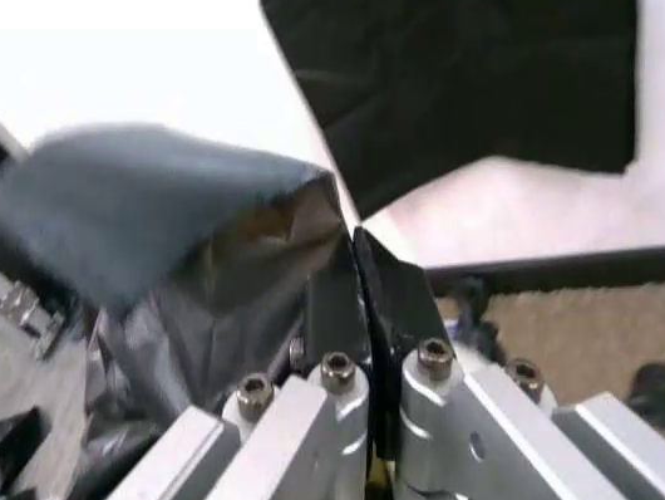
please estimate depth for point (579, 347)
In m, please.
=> Depth: 0.554 metres.
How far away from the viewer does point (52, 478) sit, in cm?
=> It's 89.2 centimetres away.
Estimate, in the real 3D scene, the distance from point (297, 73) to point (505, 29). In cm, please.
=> The distance is about 20.2 centimetres.
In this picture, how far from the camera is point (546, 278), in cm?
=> Maybe 59.1 centimetres.
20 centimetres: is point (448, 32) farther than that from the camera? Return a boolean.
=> true
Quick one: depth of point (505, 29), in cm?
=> Looks like 36.3 centimetres.
